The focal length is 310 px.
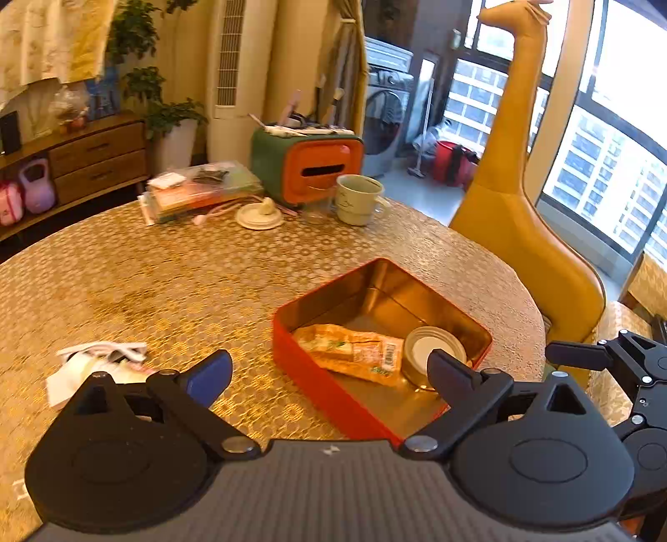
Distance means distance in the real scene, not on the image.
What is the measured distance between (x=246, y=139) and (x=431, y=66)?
1.729m

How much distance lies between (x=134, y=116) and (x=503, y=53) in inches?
110.08

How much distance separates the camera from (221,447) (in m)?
0.057

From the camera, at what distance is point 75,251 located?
16.22 inches

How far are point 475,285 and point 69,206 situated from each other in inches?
64.94

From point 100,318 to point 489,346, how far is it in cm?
47.9

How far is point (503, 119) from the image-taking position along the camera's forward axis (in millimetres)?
793

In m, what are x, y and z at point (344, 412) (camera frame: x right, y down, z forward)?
(0.013, 0.120, 0.260)

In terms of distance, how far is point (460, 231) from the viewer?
3.400ft

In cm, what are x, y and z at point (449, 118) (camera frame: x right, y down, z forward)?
(113.9, -151.7, 254.2)

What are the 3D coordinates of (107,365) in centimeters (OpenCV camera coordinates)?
(-21.7, 8.5, 23.9)

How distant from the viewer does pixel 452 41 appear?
2.009 m

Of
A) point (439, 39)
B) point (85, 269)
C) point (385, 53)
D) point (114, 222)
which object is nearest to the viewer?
point (85, 269)

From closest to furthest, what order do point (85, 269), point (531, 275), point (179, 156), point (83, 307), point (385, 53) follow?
point (83, 307)
point (85, 269)
point (531, 275)
point (179, 156)
point (385, 53)

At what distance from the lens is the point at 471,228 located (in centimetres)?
99.5

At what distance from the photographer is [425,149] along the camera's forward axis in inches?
100.48

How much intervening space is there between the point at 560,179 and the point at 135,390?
3.059 meters

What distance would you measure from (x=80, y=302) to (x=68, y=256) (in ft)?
0.459

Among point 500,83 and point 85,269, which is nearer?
point 85,269

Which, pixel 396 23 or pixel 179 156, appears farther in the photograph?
pixel 396 23

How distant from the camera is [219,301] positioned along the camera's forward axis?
39.1 cm

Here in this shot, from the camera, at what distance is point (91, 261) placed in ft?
1.324
